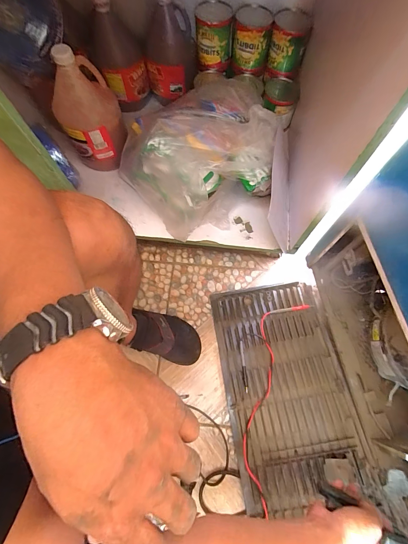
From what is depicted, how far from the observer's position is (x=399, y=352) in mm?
499

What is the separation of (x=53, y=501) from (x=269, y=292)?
642 mm

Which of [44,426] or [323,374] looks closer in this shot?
[44,426]

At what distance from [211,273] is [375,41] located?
2.247ft

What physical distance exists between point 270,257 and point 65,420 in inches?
28.11

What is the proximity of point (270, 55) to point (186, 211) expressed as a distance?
51.1 centimetres

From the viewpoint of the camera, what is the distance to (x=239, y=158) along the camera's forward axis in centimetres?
58.3

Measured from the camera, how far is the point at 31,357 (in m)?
0.16

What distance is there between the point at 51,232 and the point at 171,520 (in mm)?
219

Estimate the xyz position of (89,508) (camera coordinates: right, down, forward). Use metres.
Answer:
(-0.061, 0.127, 0.163)

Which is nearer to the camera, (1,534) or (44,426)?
(44,426)

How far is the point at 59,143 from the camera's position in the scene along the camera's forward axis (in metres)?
0.72

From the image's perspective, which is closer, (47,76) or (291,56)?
(47,76)

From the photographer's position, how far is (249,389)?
0.67 meters

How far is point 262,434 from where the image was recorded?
2.091 feet

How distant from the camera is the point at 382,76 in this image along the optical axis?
65.7cm

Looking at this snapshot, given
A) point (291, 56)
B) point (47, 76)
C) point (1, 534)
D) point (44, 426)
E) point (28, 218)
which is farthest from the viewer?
point (291, 56)

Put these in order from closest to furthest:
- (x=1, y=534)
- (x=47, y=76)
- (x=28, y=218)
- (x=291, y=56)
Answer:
1. (x=28, y=218)
2. (x=1, y=534)
3. (x=47, y=76)
4. (x=291, y=56)

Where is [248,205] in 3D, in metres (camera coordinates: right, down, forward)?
(0.122, -0.183, 0.731)

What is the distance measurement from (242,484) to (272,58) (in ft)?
3.47

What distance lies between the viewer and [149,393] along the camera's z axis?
19.2 centimetres

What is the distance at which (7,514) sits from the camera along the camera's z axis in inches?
17.92

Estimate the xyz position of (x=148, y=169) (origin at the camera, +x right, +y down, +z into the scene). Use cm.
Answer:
(-11.9, -22.3, 58.9)
